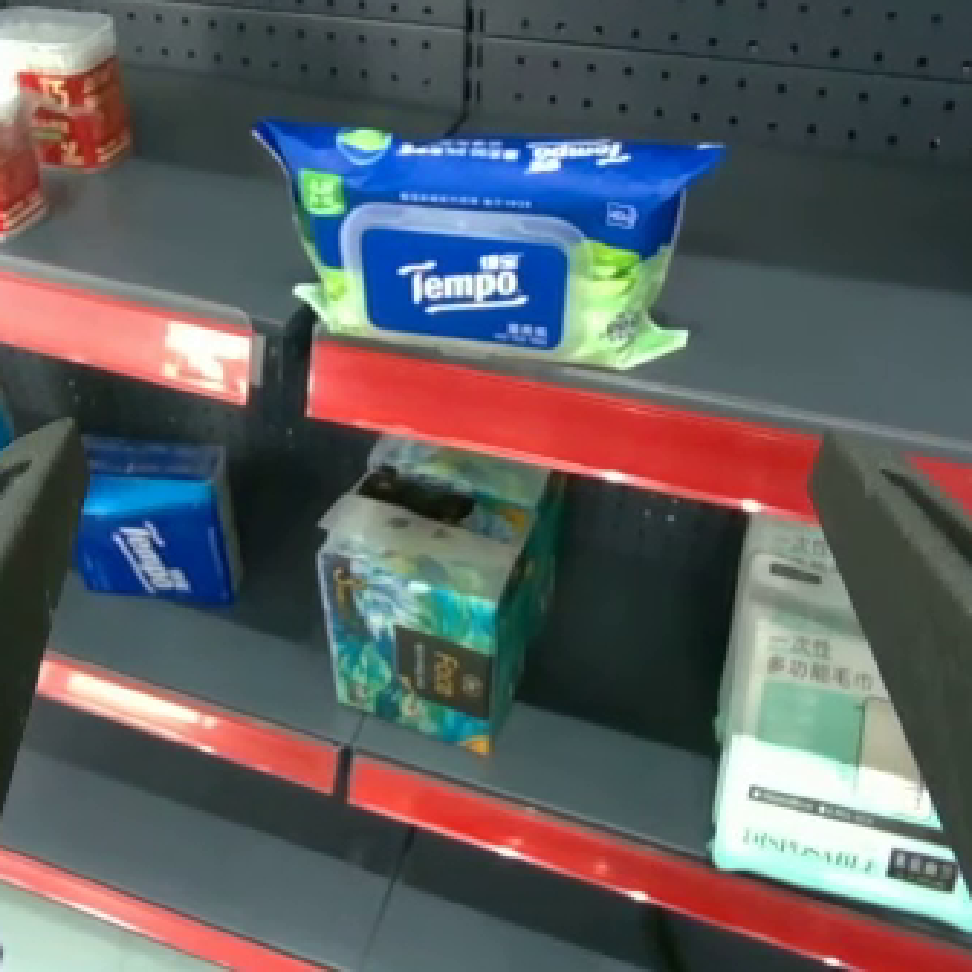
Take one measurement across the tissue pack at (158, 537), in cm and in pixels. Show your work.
Real size: about 13.3 cm
Endpoints: (154, 595), (167, 442)
Apparent size = sqrt((167 - 154)^2 + (595 - 442)^2) = 154 px
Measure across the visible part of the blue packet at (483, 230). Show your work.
Real size: about 9.5 cm
Endpoints: (476, 351), (489, 138)
Apparent size = sqrt((489 - 476)^2 + (351 - 138)^2) = 213 px
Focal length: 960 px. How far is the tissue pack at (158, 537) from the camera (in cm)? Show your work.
Distance from the camera = focal length * real size / apparent size = 960 * 13.3 / 154 = 82.9 cm
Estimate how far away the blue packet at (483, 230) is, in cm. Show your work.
Distance from the camera = focal length * real size / apparent size = 960 * 9.5 / 213 = 42.8 cm
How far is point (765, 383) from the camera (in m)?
0.445
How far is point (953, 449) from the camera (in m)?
0.411
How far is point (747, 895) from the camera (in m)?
0.662
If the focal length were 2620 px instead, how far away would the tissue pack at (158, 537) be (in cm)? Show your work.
Distance from the camera = focal length * real size / apparent size = 2620 * 13.3 / 154 = 226.3 cm
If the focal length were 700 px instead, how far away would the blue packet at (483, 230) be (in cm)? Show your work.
Distance from the camera = focal length * real size / apparent size = 700 * 9.5 / 213 = 31.2 cm
